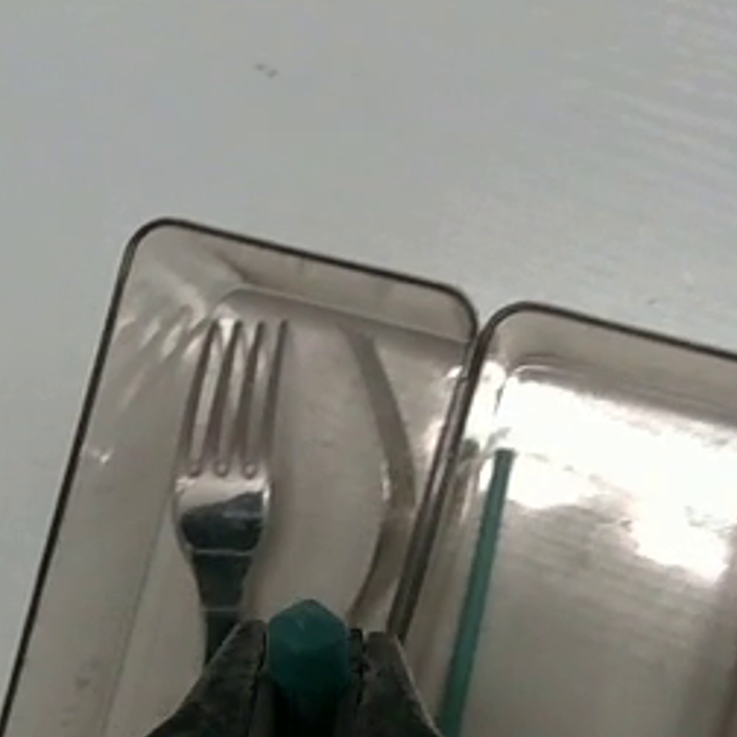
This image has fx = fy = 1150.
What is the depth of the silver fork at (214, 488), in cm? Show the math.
Real size ≈ 2.4 cm
Edge pixels: (177, 485), (271, 493)
Apparent size = √((271 − 177)² + (493 − 485)²) = 94 px
Depth = focal length × real size ÷ apparent size = 1150 × 2.4 ÷ 94 = 29.4 cm
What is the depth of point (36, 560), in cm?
31.3
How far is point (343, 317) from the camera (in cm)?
29.7
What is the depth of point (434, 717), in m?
0.294
